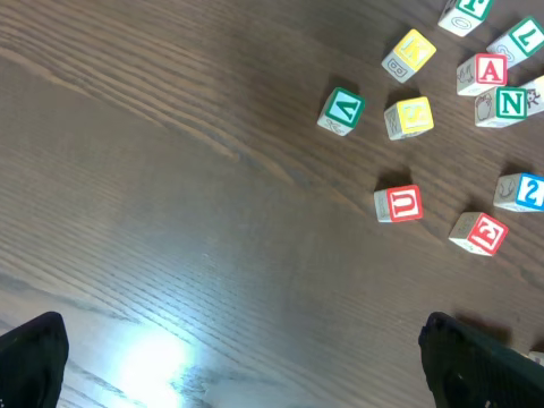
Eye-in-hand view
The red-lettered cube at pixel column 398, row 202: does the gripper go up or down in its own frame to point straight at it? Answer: Down.
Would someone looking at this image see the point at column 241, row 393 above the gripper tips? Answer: No.
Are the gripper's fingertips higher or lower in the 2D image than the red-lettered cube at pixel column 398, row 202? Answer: Lower.
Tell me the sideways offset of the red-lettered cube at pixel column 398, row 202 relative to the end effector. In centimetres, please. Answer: 14.1 cm to the right.
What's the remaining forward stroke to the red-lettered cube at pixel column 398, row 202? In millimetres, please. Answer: About 227 mm.
